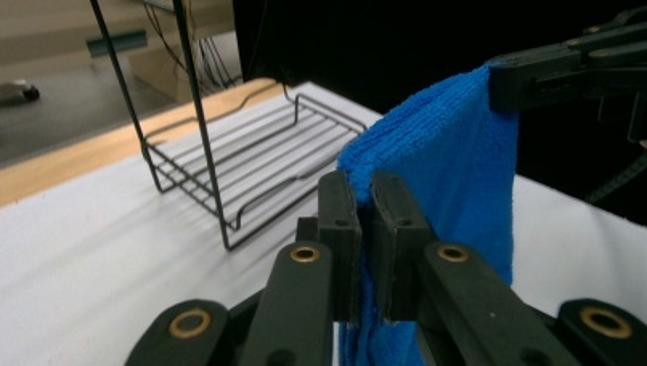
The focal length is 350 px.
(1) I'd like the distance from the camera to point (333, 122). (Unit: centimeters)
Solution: 47.8 cm
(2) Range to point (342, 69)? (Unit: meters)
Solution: 1.381 m
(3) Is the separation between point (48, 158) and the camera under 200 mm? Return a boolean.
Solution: false
